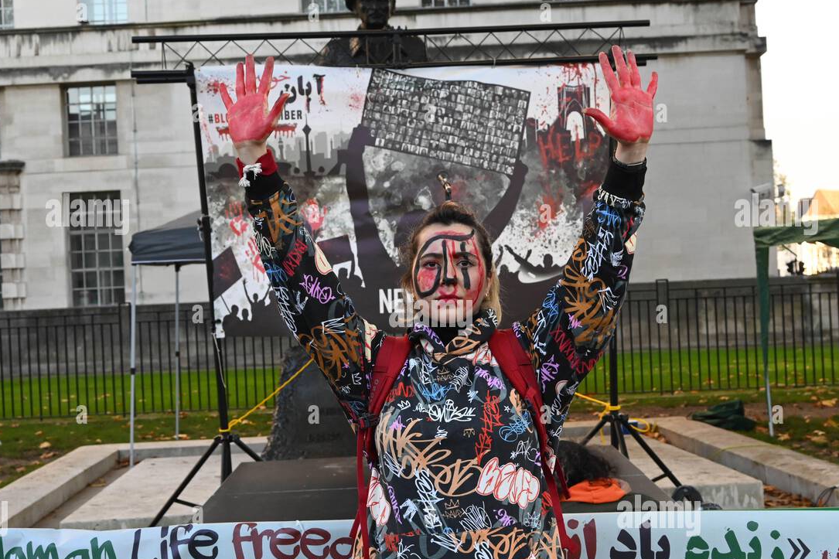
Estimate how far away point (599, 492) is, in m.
4.562
